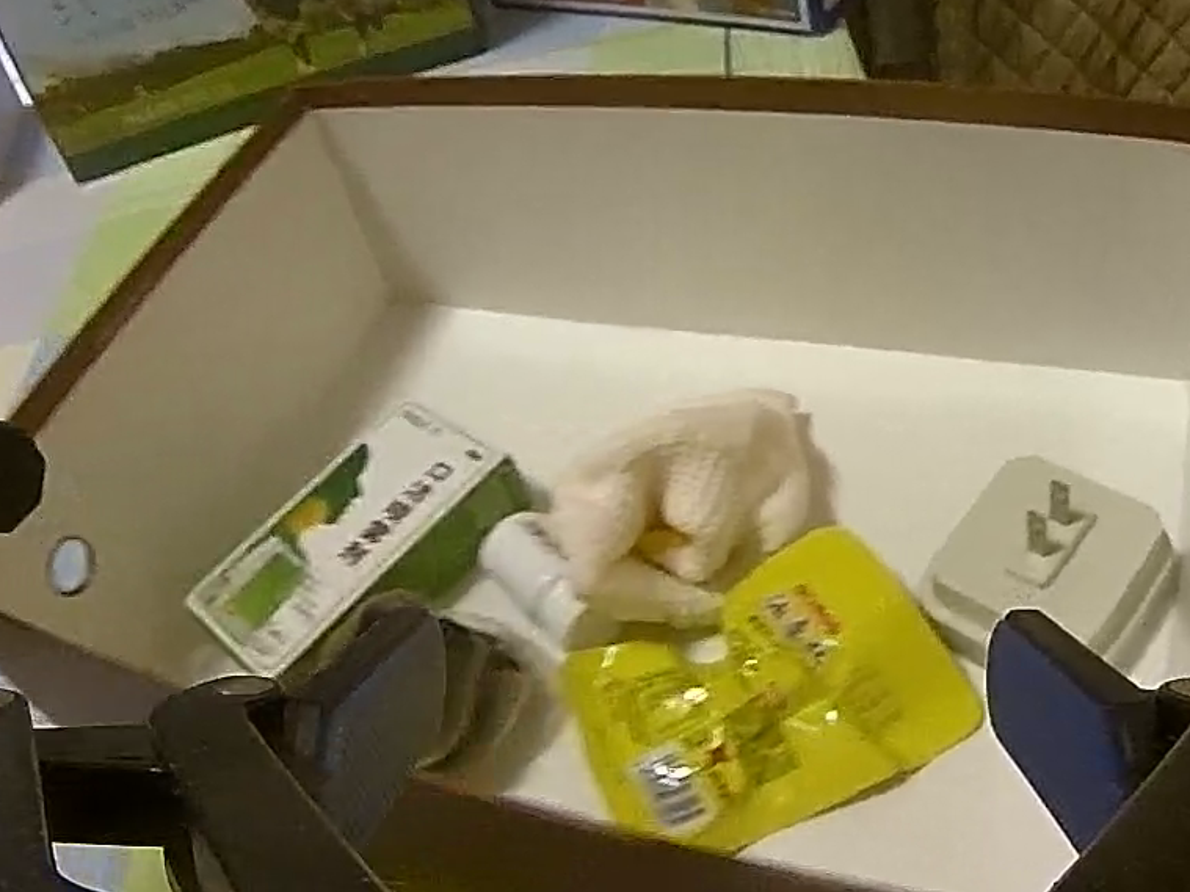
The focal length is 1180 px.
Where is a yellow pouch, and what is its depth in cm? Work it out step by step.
Position in the image: (828, 690)
Edge pixels: (599, 784), (923, 619)
Size in pixels = sqrt((923 - 599)^2 + (784 - 619)^2) = 364 px
Real size: about 10.5 cm
Distance from the camera = focal length * real size / size in pixels = 1180 * 10.5 / 364 = 34.0 cm
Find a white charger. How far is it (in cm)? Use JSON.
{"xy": [1054, 541], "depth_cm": 32.6}
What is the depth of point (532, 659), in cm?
36.4
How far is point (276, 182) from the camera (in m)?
0.426
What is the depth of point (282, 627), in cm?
35.2
